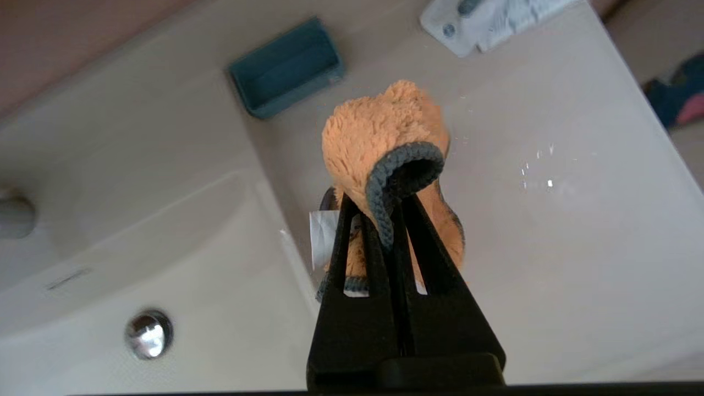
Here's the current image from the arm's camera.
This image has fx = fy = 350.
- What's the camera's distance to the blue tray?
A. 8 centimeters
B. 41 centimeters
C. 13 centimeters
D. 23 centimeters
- B
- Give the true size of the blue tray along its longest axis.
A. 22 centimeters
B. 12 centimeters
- B
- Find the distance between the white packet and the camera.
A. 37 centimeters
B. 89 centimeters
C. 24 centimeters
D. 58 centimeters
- A
